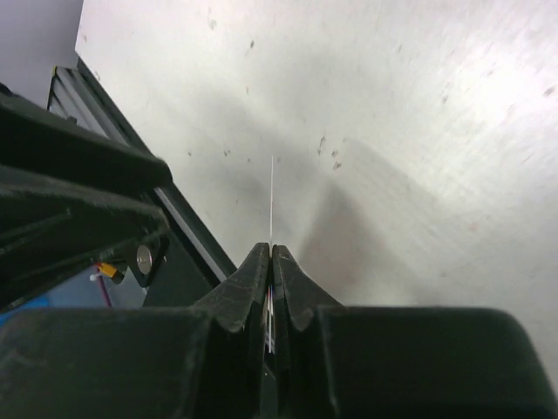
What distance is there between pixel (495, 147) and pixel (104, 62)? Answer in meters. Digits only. 0.430
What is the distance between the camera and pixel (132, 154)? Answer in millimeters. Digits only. 170
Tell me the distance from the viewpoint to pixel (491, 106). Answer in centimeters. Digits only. 14.8
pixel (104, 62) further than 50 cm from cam no
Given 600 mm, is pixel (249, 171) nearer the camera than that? yes
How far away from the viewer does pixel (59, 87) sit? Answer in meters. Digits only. 0.510
